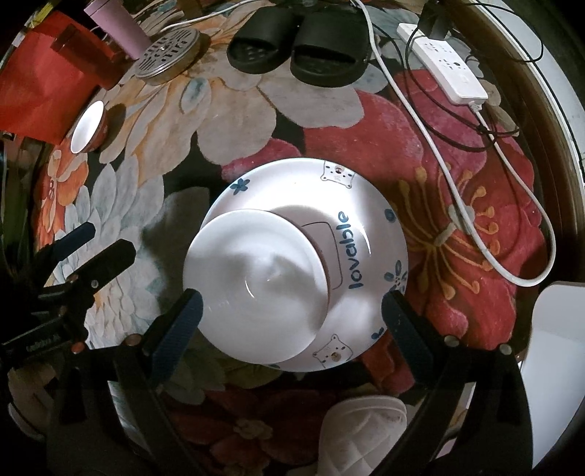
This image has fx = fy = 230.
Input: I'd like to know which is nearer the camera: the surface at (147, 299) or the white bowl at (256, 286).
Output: Between the surface at (147, 299) and the white bowl at (256, 286), the one that comes first in depth is the white bowl at (256, 286).
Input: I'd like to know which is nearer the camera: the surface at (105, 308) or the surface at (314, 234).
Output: Between the surface at (105, 308) and the surface at (314, 234), the one that comes first in depth is the surface at (314, 234).
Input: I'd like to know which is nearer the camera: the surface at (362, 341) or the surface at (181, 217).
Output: Between the surface at (362, 341) and the surface at (181, 217), the one that comes first in depth is the surface at (362, 341).
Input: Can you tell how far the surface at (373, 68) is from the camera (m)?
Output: The camera sees the surface at (373, 68) at a depth of 0.245 m.
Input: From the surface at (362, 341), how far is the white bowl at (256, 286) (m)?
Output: The distance from the surface at (362, 341) to the white bowl at (256, 286) is 0.101 m.
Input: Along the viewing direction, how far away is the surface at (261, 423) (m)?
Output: The estimated depth of the surface at (261, 423) from the camera is 0.223 m.
